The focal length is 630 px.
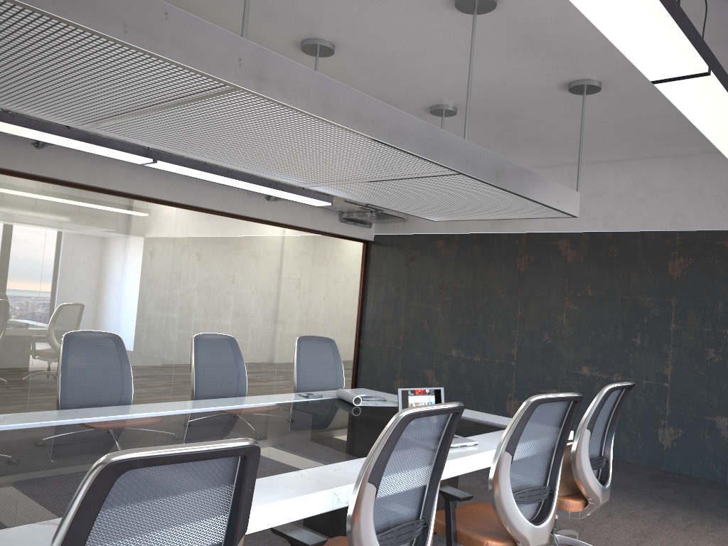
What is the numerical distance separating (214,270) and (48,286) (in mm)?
1930

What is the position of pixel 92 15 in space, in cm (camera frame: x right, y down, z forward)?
(-87, -83, 202)

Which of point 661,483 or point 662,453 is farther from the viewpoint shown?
point 662,453

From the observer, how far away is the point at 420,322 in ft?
29.2

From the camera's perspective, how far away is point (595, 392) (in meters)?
7.19

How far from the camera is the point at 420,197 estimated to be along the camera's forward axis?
472 centimetres

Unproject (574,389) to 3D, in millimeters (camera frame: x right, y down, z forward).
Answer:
(2457, 1355, 7350)

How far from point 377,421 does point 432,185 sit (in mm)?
1593

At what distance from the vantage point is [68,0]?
6.43 ft

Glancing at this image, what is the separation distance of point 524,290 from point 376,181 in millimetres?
4287

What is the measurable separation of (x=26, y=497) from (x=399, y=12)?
11.0 ft

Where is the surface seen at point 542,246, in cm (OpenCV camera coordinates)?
(220, -33, 777)

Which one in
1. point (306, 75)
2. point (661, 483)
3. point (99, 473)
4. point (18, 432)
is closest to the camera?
point (99, 473)

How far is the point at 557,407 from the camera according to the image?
2.98 metres

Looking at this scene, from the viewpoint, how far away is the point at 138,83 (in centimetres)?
258

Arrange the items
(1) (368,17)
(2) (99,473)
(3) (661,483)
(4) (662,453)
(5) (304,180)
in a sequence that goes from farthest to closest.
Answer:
(4) (662,453) > (3) (661,483) > (5) (304,180) > (1) (368,17) > (2) (99,473)

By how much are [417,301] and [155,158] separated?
15.9 ft

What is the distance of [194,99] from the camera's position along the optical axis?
2.68 meters

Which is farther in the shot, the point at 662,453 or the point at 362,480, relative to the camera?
the point at 662,453

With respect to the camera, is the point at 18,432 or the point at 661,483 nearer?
the point at 18,432

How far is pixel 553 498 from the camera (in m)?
3.02

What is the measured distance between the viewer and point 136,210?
682cm

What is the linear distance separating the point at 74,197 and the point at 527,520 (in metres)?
5.37
